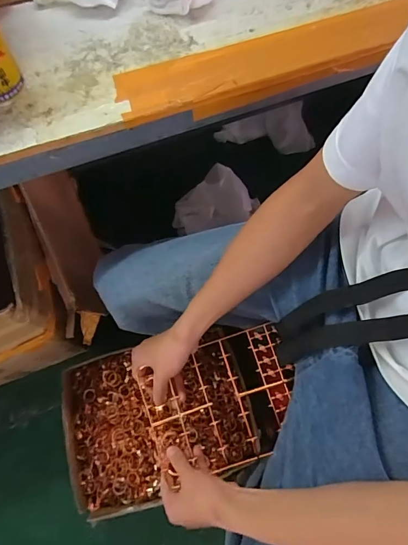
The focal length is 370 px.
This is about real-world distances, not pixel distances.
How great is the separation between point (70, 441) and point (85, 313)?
25.8 cm

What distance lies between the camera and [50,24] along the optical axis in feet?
1.53

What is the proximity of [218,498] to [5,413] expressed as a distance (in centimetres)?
72.5

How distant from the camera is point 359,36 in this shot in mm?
493

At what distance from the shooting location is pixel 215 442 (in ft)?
2.41

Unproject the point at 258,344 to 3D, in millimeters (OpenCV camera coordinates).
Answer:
(77, 100, 552)

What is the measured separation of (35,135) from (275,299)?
0.36 metres

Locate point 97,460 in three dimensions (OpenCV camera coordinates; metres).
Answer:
(-0.210, 0.359, 0.760)

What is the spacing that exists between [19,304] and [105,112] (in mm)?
344

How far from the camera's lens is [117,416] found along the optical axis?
0.76m

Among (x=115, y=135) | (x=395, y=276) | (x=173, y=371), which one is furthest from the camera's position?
(x=173, y=371)

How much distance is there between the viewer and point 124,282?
0.57 m

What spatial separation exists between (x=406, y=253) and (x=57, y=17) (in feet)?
1.77

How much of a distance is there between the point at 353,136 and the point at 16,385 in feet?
3.26

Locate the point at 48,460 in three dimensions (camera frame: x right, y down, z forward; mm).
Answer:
(-388, 458, 965)

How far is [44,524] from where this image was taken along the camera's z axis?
92.1 centimetres

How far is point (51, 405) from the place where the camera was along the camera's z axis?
972 millimetres

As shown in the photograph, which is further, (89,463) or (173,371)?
(89,463)

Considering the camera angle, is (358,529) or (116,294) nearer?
(358,529)

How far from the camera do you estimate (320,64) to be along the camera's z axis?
0.47m

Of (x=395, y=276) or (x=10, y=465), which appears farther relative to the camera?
(x=10, y=465)

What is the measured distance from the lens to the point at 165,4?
46.7cm

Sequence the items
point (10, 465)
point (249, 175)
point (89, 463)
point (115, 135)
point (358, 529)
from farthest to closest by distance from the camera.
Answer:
point (249, 175) > point (10, 465) > point (89, 463) > point (115, 135) > point (358, 529)
